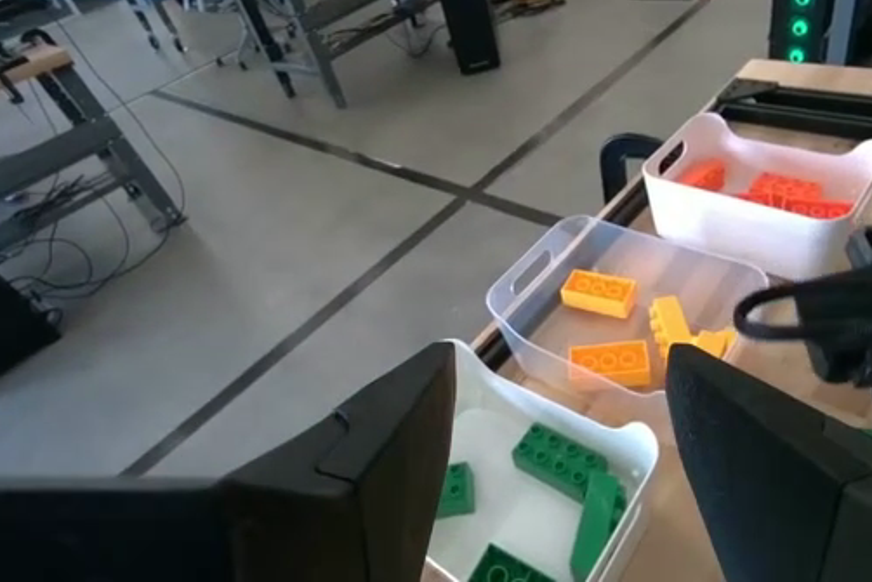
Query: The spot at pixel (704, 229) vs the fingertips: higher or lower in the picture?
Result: In the picture, the spot at pixel (704, 229) appears higher than the fingertips.
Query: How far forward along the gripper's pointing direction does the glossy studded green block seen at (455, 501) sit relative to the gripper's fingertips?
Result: I'd say 23.2 cm.
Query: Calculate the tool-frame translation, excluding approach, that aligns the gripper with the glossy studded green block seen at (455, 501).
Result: Go 5.8 cm to the left and 24.0 cm down.
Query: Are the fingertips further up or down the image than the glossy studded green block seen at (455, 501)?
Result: In the image, the fingertips appear further up.
